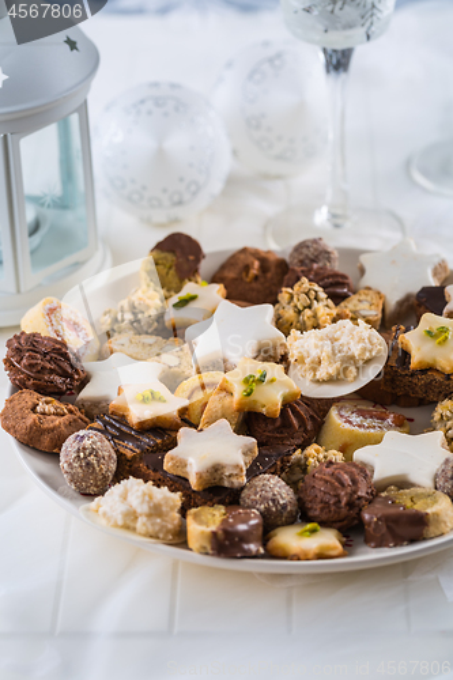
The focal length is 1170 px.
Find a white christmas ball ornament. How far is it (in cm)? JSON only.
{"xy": [162, 153], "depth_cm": 70.6}
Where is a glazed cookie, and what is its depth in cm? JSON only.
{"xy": [211, 456], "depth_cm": 50.1}
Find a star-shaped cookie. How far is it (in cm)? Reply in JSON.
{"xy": [234, 337], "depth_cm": 57.7}
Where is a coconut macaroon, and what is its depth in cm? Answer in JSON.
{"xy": [333, 350], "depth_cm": 55.9}
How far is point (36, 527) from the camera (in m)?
0.538
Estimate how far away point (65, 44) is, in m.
0.605
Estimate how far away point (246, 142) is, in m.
0.777
